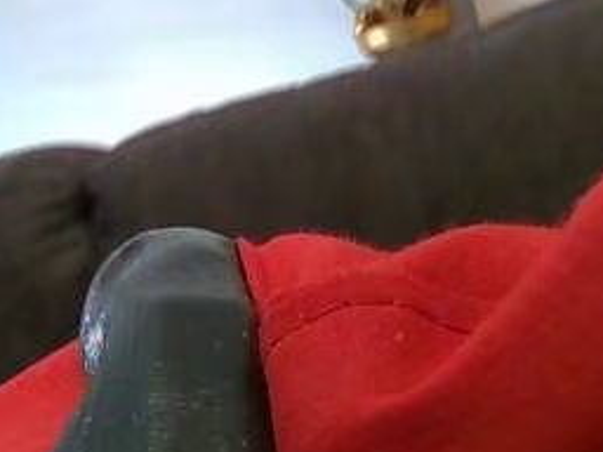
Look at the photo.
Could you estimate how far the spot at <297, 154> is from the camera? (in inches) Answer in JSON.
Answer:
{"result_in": 23.7}
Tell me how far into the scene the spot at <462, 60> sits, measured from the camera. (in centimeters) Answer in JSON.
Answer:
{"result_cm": 59.4}
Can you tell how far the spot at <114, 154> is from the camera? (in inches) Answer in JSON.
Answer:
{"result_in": 27.0}
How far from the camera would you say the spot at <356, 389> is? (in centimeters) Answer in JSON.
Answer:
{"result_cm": 6.4}
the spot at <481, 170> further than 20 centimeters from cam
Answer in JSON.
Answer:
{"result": true}
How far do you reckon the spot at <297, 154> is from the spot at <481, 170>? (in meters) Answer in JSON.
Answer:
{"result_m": 0.112}
